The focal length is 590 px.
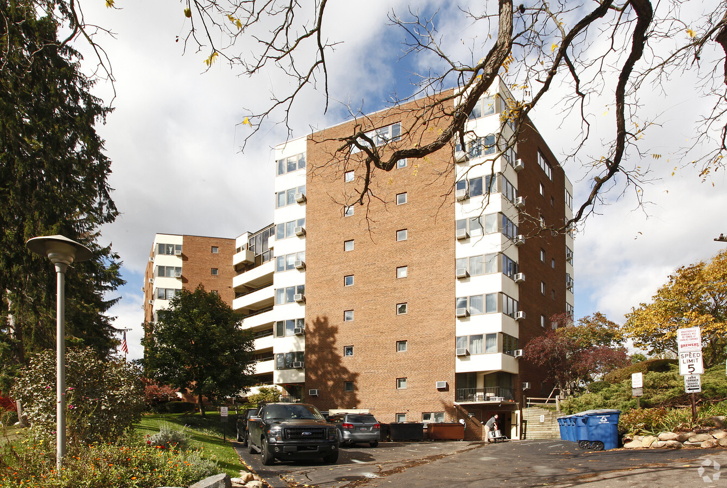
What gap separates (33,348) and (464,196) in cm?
2503

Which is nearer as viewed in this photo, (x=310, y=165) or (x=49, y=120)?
(x=49, y=120)

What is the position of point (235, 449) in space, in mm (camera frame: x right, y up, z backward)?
(-4329, -6946, -20031)

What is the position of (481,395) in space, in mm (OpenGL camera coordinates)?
(6906, -8875, -34750)

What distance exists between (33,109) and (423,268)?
24.5 meters

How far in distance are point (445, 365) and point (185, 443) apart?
24574 mm

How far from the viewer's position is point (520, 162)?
38.8 metres

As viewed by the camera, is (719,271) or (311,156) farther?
(311,156)

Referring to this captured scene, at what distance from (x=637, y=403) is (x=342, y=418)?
12.1 meters

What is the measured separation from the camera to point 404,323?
38.2 meters

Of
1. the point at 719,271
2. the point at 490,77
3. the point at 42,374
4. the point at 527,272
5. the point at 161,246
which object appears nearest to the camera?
the point at 490,77

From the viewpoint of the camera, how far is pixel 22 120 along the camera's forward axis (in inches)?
746

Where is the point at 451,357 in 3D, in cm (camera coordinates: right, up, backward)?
(532, -682, -3581)

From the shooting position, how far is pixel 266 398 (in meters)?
44.4

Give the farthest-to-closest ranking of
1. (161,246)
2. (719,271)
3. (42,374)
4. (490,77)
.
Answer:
(161,246), (719,271), (42,374), (490,77)

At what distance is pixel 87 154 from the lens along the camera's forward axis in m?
20.5

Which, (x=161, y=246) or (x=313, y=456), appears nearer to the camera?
(x=313, y=456)

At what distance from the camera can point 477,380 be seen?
35.7 meters

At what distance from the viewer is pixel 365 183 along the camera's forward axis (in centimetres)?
826

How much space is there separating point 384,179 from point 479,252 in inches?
348

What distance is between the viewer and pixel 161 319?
35281 millimetres

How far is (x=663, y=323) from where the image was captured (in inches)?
1284

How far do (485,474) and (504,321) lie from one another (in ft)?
74.5
